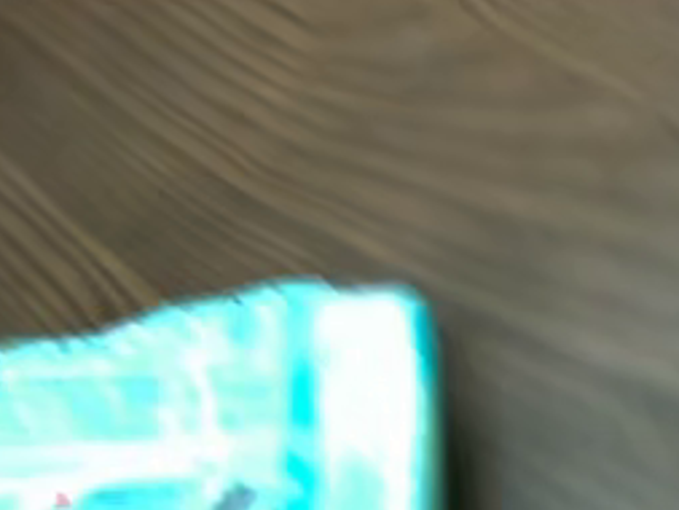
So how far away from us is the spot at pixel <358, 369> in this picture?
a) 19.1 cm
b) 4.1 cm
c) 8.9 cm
a
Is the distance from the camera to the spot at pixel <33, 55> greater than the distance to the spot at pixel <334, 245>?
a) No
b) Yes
b
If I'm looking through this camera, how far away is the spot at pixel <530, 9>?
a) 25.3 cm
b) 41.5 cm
a
